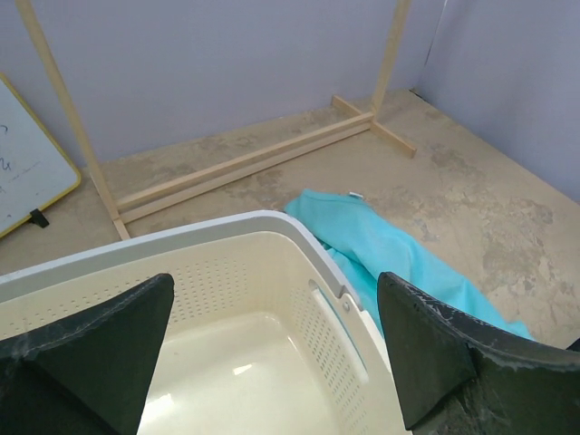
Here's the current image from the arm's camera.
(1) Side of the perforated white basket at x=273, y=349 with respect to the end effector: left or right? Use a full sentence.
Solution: The side of the gripper that the perforated white basket at x=273, y=349 is on is the left.
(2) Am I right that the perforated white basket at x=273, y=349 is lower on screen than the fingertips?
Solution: Yes.
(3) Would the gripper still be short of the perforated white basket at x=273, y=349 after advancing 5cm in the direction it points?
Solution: Yes.
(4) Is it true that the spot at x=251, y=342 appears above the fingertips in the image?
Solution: No.
